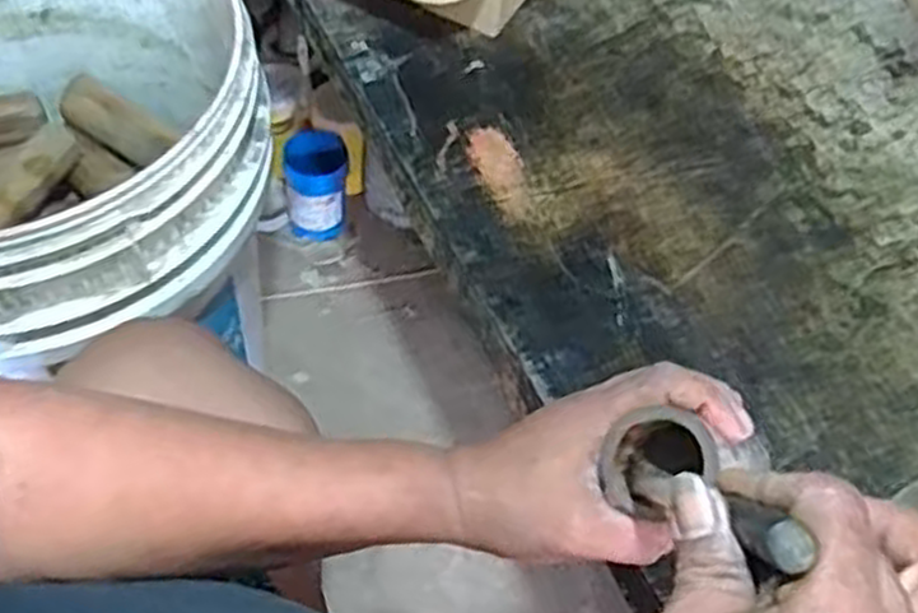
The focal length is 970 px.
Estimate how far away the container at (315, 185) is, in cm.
133.6
